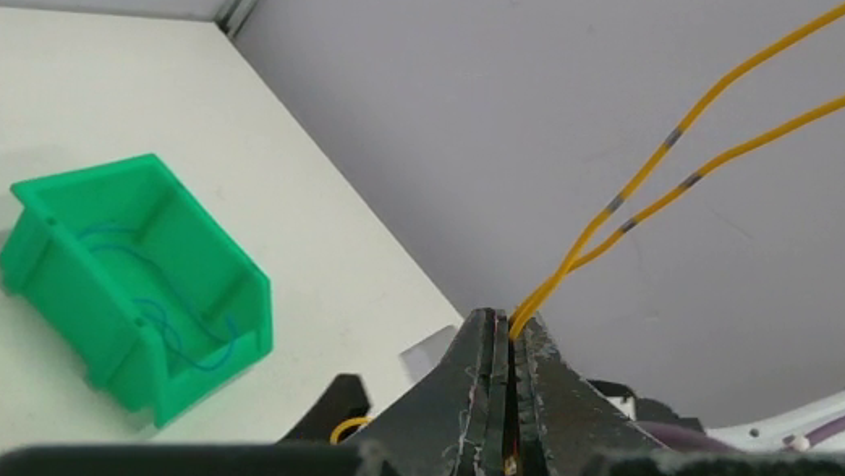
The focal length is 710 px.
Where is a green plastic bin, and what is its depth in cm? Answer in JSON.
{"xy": [144, 259], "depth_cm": 57.8}
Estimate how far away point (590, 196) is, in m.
0.81
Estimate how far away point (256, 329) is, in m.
0.56
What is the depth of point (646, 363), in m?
0.84
